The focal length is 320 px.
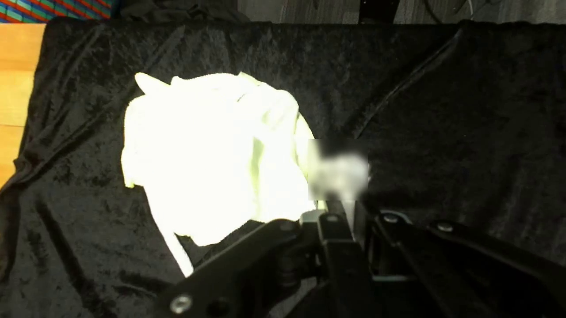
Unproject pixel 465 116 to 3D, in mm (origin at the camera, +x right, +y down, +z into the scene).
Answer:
(190, -47, 340)

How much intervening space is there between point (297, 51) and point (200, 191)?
0.629 feet

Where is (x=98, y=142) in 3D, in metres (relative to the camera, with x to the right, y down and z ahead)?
(-0.241, -0.023, 0.420)

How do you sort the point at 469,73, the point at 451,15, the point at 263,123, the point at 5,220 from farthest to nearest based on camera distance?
the point at 451,15 → the point at 5,220 → the point at 469,73 → the point at 263,123

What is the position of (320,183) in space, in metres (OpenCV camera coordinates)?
(0.018, 0.012, 0.165)

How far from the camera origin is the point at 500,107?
13.14 inches

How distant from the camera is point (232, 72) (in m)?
0.389

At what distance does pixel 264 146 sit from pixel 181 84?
108 millimetres

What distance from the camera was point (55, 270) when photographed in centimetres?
42.4

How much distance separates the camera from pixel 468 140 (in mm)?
339

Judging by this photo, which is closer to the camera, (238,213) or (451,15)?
(238,213)

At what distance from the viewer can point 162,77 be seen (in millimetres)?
406

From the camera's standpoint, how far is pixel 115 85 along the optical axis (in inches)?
16.49

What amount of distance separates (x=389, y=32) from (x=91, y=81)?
0.376 m

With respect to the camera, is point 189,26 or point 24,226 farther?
point 24,226

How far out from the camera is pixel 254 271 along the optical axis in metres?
0.103

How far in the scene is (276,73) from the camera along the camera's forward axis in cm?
37.9

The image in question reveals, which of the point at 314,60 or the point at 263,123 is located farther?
the point at 314,60

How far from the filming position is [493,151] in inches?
13.15

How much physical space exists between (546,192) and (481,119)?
9.5 cm

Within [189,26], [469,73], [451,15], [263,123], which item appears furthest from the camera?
[451,15]

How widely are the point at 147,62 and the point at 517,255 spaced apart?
1.377 ft
